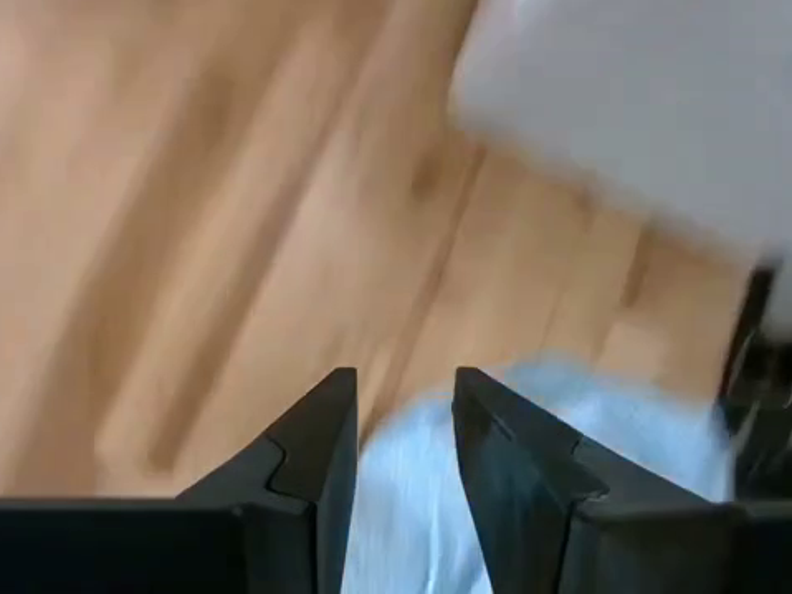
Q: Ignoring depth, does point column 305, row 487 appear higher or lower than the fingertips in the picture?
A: lower
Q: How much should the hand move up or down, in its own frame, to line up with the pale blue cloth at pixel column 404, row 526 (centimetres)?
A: down by 17.0
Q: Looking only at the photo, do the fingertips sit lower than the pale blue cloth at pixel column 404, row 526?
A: no
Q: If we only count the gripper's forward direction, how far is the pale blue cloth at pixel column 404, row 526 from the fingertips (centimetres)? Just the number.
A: 14.6
